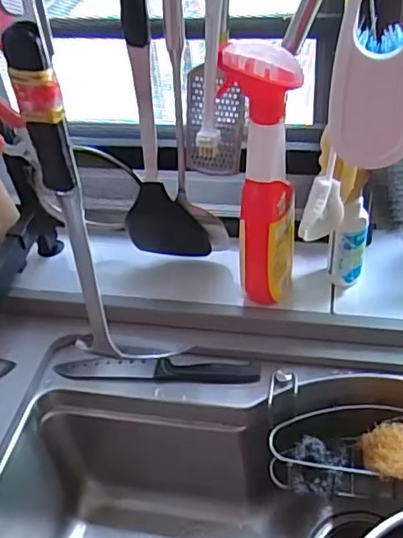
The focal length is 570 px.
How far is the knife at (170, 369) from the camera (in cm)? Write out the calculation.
Edge pixels: (55, 366), (259, 372)
Real size across the view: about 22.6 cm
Apparent size = sqrt((259 - 55)^2 + (372 - 366)^2) = 204 px
Distance from the camera = focal length * real size / apparent size = 570 * 22.6 / 204 = 63.1 cm
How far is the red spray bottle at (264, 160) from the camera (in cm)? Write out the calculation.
Edge pixels: (259, 40), (259, 304)
Real size across the view: about 25.7 cm
Apparent size = 304 - 40 = 264 px
Distance from the camera = focal length * real size / apparent size = 570 * 25.7 / 264 = 55.5 cm
